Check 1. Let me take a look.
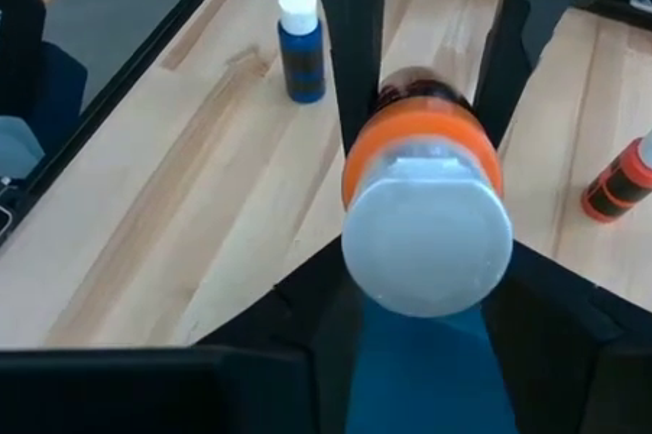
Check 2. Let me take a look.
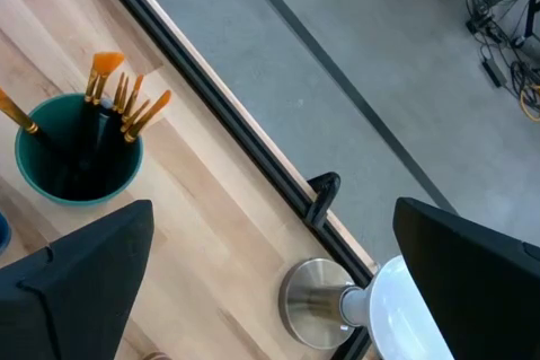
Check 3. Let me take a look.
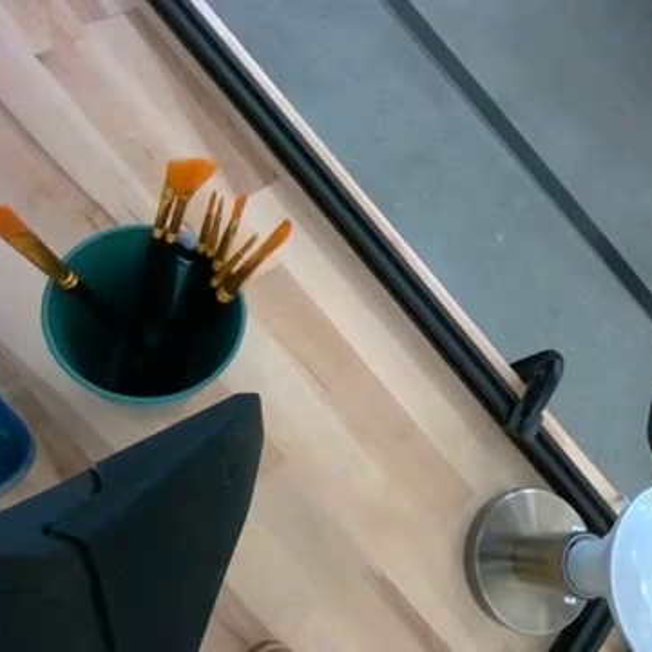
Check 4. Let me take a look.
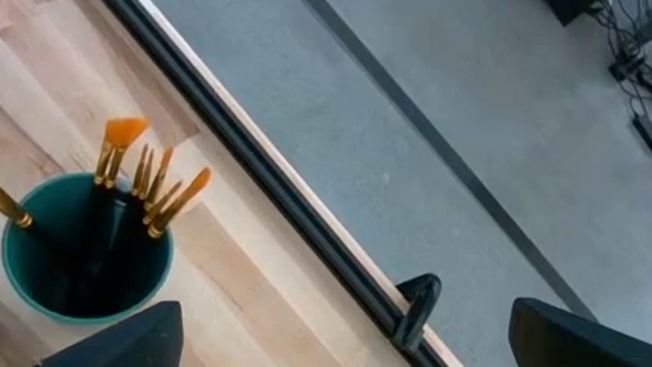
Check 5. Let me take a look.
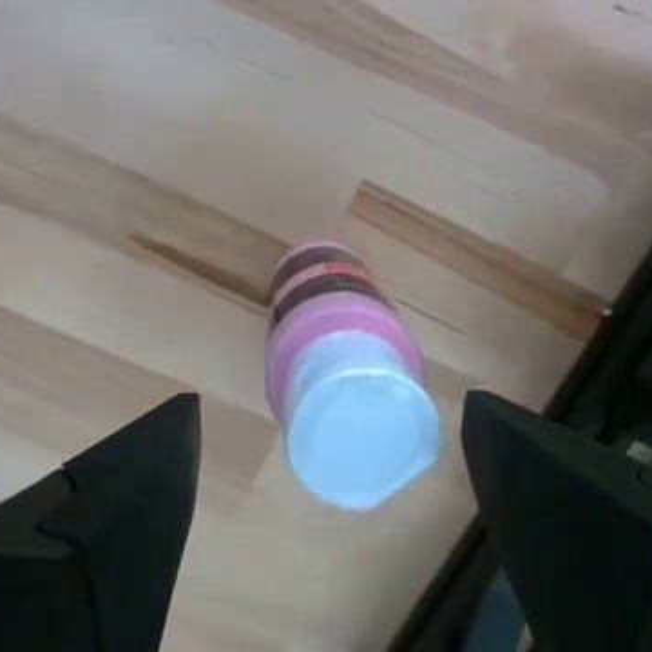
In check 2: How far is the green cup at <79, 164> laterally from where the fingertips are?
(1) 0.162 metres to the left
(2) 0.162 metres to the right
1
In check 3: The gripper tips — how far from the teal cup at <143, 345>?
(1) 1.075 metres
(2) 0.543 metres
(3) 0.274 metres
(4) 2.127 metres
3
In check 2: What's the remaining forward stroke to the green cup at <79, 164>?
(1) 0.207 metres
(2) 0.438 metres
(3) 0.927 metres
1
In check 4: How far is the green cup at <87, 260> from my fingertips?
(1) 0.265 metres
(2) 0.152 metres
1
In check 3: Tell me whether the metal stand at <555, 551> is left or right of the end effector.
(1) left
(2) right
2
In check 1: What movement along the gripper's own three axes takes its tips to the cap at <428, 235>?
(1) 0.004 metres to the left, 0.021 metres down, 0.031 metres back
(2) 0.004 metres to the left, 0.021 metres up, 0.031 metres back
2
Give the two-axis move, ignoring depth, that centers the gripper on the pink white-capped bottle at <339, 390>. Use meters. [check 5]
0.003 metres to the left, 0.011 metres up
